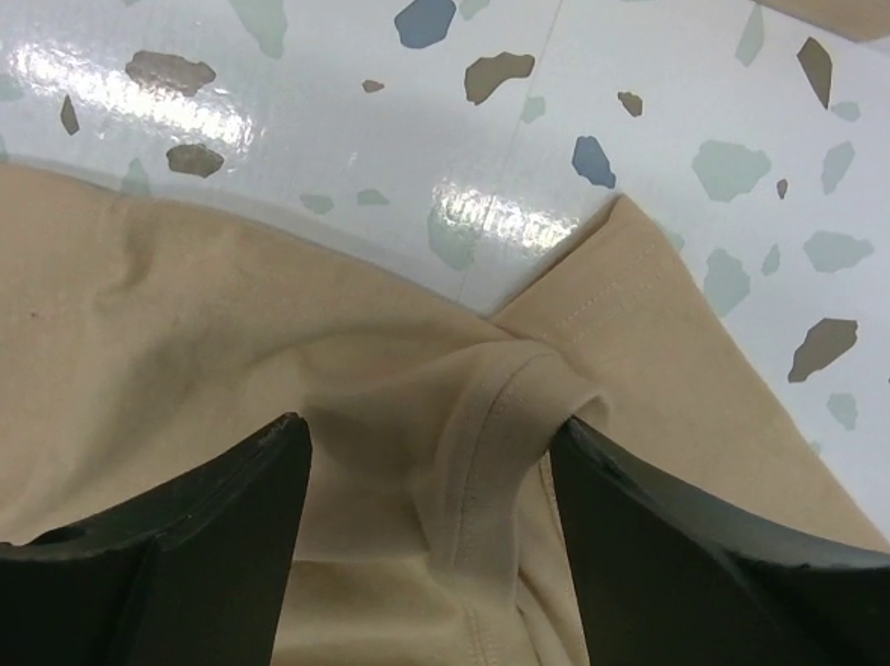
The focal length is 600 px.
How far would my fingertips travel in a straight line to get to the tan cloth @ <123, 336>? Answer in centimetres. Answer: 8 cm
